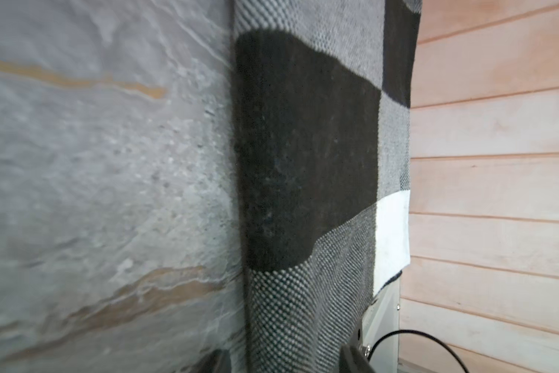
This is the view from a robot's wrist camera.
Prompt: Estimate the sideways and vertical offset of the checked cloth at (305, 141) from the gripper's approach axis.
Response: 0.7 cm right, then 6.9 cm up.

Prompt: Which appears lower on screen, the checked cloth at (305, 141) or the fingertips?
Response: The fingertips.

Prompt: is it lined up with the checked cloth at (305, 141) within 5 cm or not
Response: no

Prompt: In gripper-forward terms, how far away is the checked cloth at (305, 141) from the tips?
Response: 2.8 cm forward.

